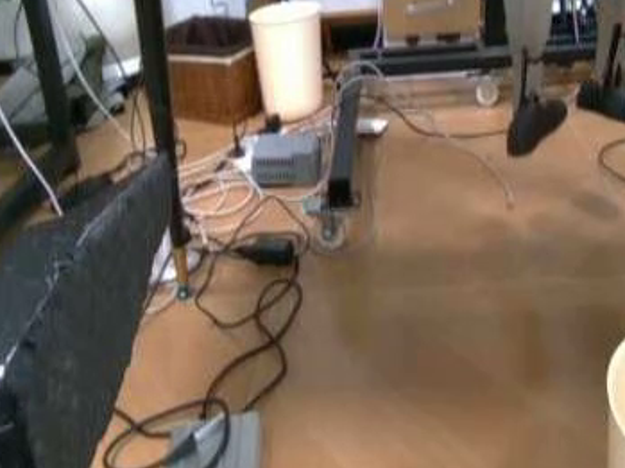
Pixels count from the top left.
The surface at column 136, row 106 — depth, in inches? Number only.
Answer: 90.4
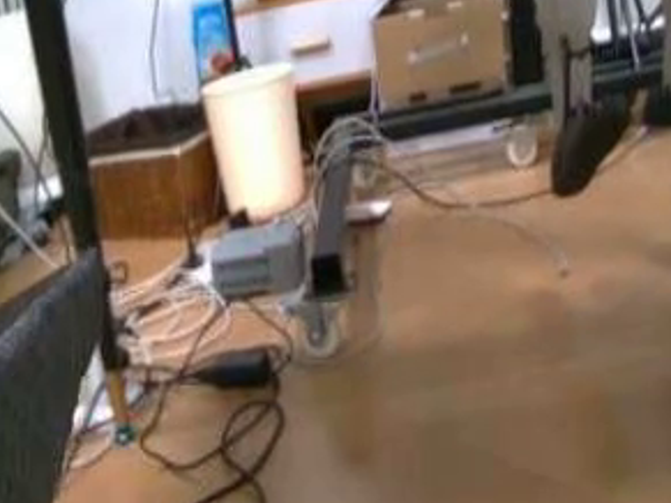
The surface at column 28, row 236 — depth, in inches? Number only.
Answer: 85.2
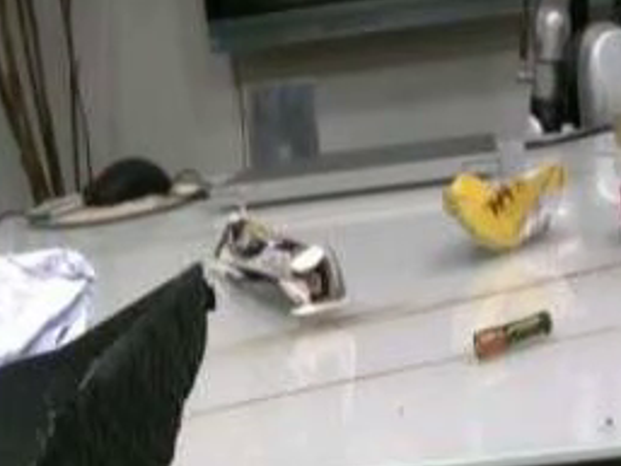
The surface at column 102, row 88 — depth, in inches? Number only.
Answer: 113.6
